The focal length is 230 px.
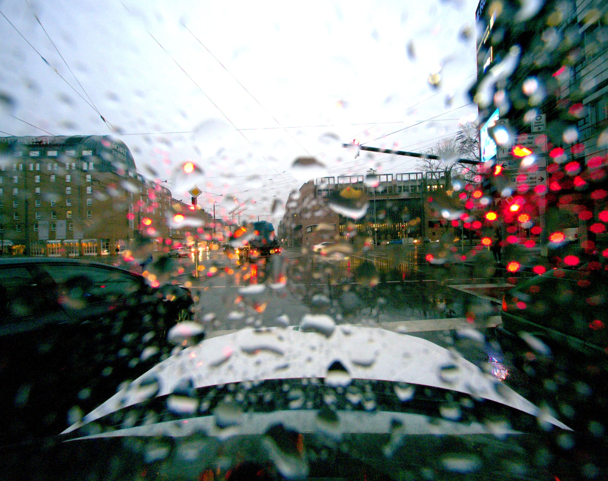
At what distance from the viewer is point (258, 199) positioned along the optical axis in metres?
18.7

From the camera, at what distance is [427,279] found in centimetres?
865

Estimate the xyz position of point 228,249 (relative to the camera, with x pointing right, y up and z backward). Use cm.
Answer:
(-534, -70, -1530)

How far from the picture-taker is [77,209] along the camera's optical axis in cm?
5234

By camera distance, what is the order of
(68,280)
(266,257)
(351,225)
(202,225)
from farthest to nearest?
1. (351,225)
2. (266,257)
3. (202,225)
4. (68,280)

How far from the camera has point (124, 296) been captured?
2760mm

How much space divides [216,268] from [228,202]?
15.0ft

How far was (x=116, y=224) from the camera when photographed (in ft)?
178

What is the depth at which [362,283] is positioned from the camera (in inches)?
310

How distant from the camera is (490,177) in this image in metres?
12.5

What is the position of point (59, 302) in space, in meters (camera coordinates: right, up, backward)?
(-2.07, -0.52, -1.89)

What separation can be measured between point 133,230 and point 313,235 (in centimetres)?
4887

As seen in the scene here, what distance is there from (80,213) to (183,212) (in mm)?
62980

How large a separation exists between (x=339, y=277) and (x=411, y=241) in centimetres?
3794

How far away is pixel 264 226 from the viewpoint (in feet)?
62.7

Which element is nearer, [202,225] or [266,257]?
[202,225]

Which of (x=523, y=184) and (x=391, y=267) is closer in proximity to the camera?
(x=523, y=184)

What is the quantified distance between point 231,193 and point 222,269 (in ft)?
16.2

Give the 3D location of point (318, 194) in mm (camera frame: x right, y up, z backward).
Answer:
(3000, 13100, -68134)

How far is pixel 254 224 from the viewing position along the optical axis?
18.7m

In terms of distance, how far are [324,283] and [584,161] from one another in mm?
13387

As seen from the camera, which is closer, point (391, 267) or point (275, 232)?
point (275, 232)

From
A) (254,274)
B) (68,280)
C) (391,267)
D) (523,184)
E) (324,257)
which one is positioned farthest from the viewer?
(391,267)
